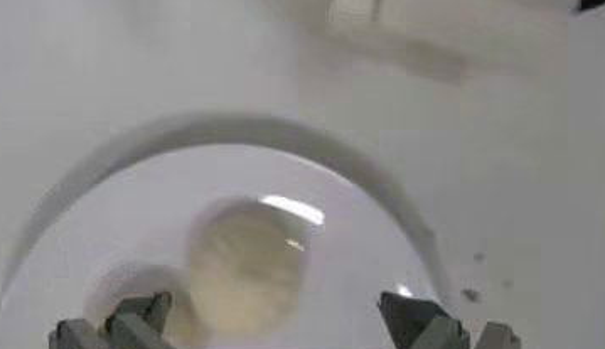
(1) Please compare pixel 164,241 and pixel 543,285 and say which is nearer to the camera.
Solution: pixel 164,241
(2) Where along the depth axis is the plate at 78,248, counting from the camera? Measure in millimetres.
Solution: around 353 millimeters
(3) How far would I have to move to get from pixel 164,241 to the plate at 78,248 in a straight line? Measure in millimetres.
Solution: around 57 millimeters
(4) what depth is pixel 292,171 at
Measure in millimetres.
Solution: around 379 millimeters
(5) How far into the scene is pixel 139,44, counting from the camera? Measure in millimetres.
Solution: around 381 millimeters
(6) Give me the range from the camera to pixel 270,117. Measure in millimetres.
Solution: around 401 millimeters
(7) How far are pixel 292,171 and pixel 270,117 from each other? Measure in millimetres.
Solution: around 47 millimeters
